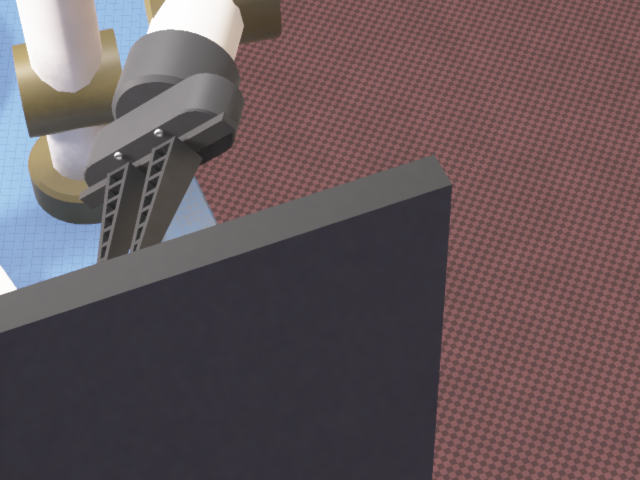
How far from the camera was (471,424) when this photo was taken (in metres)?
2.25

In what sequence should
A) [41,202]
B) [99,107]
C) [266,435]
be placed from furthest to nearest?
[41,202], [99,107], [266,435]

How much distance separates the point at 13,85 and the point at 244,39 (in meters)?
0.46

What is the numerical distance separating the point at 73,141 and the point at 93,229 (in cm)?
8.4

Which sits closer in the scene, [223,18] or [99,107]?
[223,18]

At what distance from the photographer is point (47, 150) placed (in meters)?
1.31

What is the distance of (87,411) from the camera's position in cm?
76.8

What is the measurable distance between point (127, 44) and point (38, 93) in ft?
0.79

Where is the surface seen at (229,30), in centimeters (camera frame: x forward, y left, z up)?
(96.6, 5.4, 12.4)

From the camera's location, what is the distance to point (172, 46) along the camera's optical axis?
92.7 centimetres

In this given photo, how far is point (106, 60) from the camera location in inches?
47.75

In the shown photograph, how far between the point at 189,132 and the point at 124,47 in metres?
0.56

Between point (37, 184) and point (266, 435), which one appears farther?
point (37, 184)

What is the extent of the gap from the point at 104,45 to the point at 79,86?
0.04 metres

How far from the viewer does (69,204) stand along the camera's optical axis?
128.4 cm

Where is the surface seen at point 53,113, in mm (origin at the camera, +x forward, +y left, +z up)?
(1215, 199, 94)

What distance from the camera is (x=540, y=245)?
2447mm

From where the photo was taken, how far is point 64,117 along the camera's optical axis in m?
1.22

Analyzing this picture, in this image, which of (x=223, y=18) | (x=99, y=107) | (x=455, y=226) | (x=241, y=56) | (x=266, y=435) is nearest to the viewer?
(x=266, y=435)

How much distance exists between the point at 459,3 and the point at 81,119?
1643 millimetres

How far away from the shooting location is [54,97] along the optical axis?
3.964 ft

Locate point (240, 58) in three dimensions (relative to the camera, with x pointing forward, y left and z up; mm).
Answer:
(2709, 132, 302)
